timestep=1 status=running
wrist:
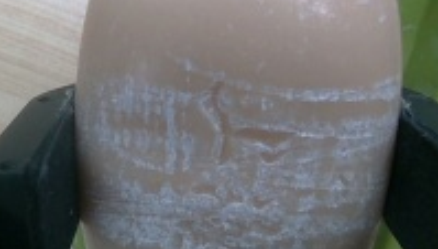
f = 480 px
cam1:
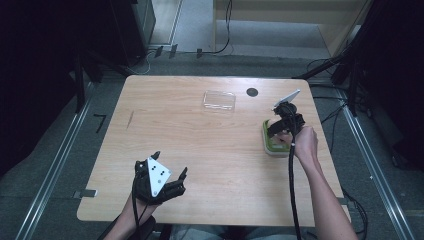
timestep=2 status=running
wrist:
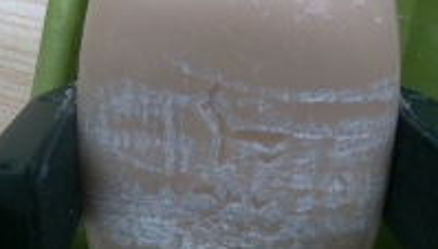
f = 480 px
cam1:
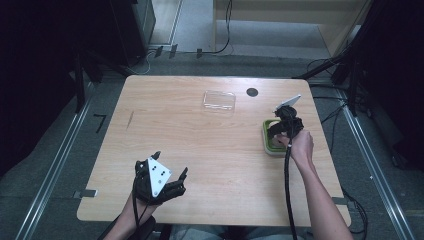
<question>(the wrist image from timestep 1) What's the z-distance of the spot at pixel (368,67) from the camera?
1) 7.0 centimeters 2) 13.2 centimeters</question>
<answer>1) 7.0 centimeters</answer>
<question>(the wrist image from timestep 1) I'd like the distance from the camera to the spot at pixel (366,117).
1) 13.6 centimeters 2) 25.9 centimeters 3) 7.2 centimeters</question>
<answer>3) 7.2 centimeters</answer>
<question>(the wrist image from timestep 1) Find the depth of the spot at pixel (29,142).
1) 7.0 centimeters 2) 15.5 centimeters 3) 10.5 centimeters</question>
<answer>1) 7.0 centimeters</answer>
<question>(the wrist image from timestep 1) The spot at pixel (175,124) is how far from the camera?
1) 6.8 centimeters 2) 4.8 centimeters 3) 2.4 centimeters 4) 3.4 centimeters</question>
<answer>1) 6.8 centimeters</answer>
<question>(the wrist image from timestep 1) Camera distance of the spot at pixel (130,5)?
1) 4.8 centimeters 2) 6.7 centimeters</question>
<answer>2) 6.7 centimeters</answer>
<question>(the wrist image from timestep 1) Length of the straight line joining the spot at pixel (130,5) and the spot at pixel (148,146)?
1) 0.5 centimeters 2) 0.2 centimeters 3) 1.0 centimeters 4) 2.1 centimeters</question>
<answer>4) 2.1 centimeters</answer>
